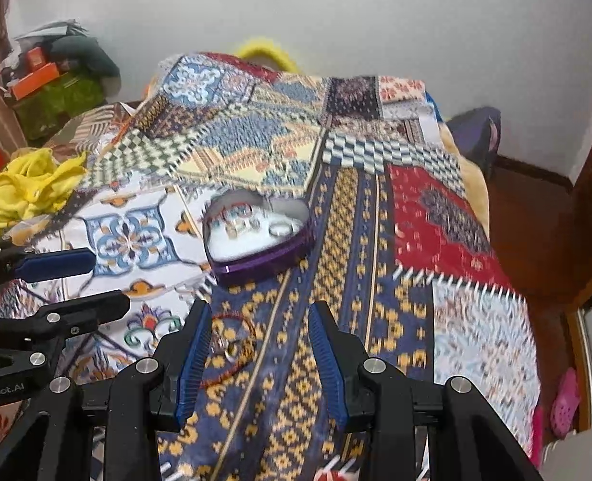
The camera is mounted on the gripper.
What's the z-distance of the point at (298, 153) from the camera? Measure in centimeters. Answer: The range from the camera to the point at (298, 153) is 37.0 centimeters.
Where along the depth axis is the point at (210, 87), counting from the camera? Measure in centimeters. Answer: Seen from the camera, the point at (210, 87) lies at a depth of 60.9 centimeters.
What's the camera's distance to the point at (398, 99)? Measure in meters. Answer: In this image, the depth of the point at (398, 99) is roughly 0.637 meters.
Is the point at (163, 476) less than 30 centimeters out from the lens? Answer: yes
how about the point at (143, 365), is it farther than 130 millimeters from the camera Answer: no
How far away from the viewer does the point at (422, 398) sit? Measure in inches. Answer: In camera coordinates, the point at (422, 398) has a depth of 2.7 inches.
